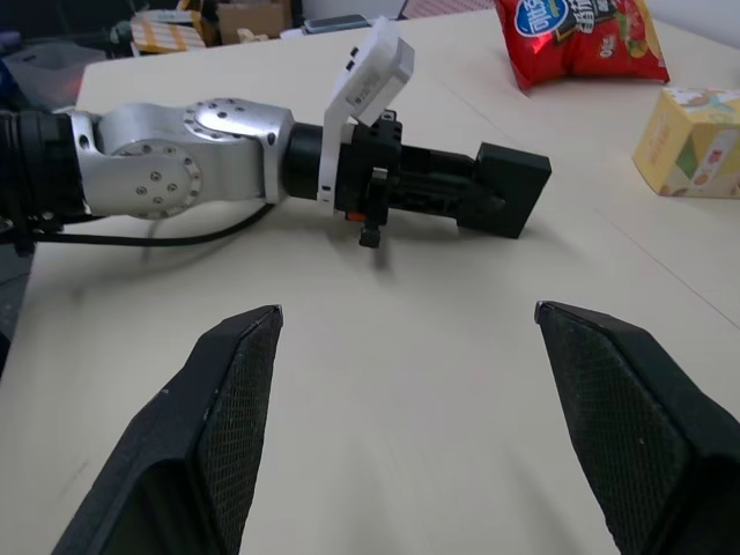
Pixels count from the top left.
[INFO] far object the surface at 112,465 vs the surface at 376,43: the surface at 376,43
[INFO] camera proximity the surface at 186,394 vs the surface at 481,503: the surface at 186,394
[INFO] the surface at 547,46 camera range: 18.3 in
